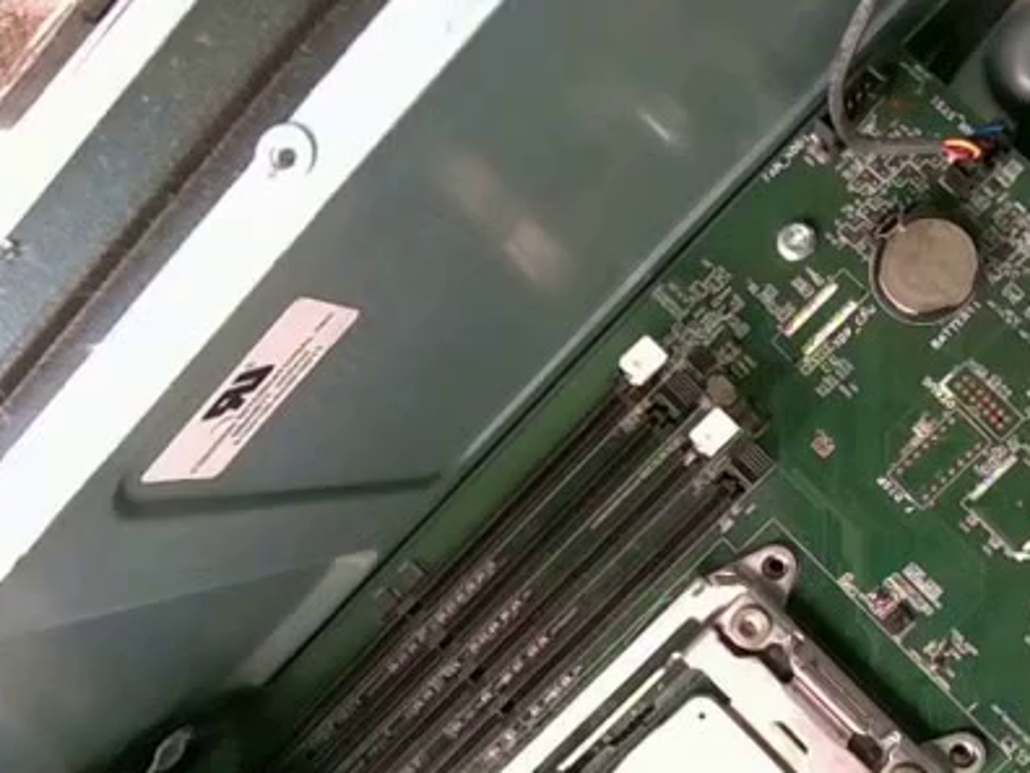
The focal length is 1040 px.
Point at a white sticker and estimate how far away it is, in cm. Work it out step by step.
Pixel: (305, 331)
Edge pixels: (176, 480), (329, 305)
Span in pixels = √((329 − 176)² + (480 − 305)²) = 232 px
Actual span ≈ 2.9 cm
Depth = focal length × actual span / span in pixels = 1040 × 2.9 / 232 = 13.0 cm
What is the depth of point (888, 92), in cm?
21.1
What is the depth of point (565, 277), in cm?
18.5
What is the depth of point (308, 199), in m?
0.080
